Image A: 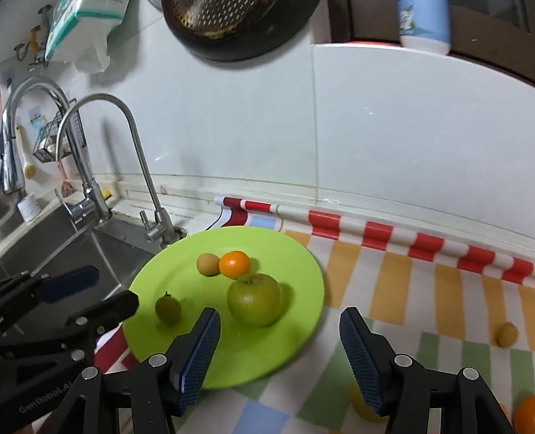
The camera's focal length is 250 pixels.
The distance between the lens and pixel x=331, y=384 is 16.4cm.
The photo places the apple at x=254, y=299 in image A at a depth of 20.0cm.
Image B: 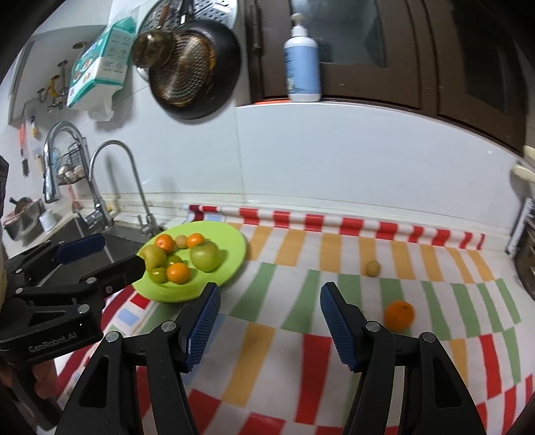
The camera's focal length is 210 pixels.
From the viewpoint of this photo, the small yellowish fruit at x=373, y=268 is 29.1cm away.
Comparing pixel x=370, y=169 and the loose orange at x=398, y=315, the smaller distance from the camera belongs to the loose orange at x=398, y=315.
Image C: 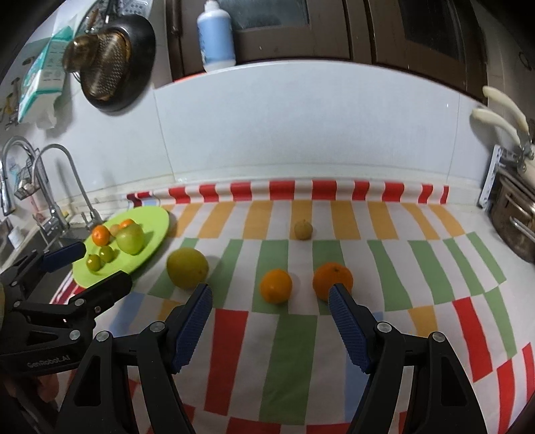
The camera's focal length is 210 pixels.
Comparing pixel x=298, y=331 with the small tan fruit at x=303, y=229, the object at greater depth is the small tan fruit at x=303, y=229.
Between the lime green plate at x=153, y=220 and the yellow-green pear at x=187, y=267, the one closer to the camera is the yellow-green pear.
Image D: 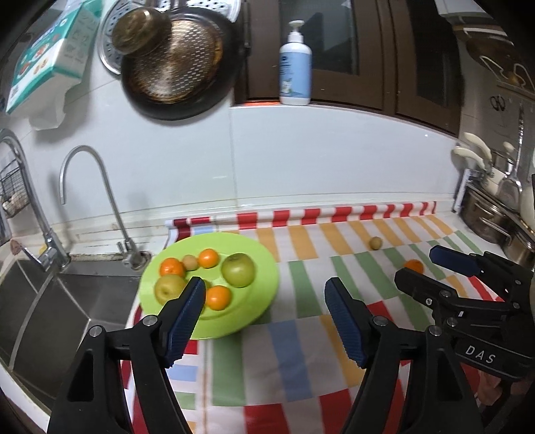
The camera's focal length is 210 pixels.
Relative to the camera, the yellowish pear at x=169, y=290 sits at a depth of 24.2cm.
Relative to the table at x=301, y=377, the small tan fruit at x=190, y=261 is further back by 13.4cm.
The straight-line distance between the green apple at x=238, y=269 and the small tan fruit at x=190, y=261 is 9.5cm.
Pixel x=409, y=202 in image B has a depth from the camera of 34.4cm.
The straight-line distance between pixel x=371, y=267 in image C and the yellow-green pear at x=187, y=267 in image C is 21.7cm.
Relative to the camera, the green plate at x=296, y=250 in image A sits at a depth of 28.7cm.
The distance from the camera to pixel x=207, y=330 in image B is 8.7cm.
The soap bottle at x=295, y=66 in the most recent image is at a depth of 29.5cm.
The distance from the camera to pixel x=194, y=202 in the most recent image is 41.9cm.
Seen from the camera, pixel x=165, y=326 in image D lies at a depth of 7.0cm.
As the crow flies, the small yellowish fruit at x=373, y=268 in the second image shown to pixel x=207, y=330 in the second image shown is 27.9cm.
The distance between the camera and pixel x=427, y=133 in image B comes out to 26.2cm.
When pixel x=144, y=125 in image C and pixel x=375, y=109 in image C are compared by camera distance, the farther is pixel x=144, y=125 in image C.
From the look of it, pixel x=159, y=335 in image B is 6.5cm from the camera.
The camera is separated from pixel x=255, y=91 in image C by 28.4cm.
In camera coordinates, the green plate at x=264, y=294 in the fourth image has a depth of 27.7cm.
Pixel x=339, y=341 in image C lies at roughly 16.6cm from the camera.
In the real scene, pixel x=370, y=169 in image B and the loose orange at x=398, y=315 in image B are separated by 25.8cm, point to point.
